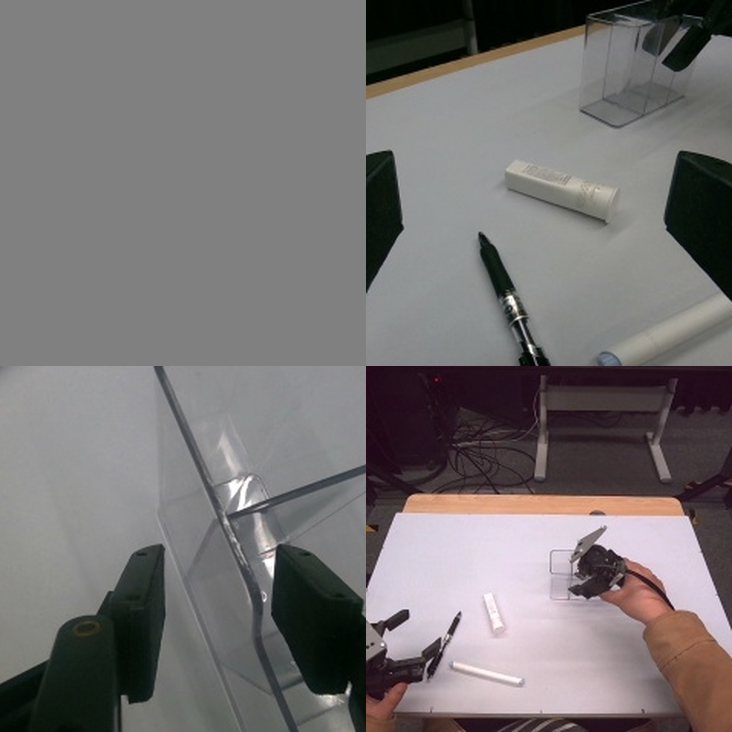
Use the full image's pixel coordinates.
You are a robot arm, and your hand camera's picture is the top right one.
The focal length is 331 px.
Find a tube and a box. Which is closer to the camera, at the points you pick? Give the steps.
Tube: pixel (561, 188), depth ≈ 24.6 cm
Box: pixel (630, 72), depth ≈ 31.7 cm
Comparison: 24.6 < 31.7
Answer: tube
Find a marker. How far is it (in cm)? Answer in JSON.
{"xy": [676, 333], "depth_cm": 16.9}
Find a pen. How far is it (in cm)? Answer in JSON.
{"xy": [505, 293], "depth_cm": 19.2}
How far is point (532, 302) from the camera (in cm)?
19.7
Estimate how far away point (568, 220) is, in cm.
24.8
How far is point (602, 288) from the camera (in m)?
0.202
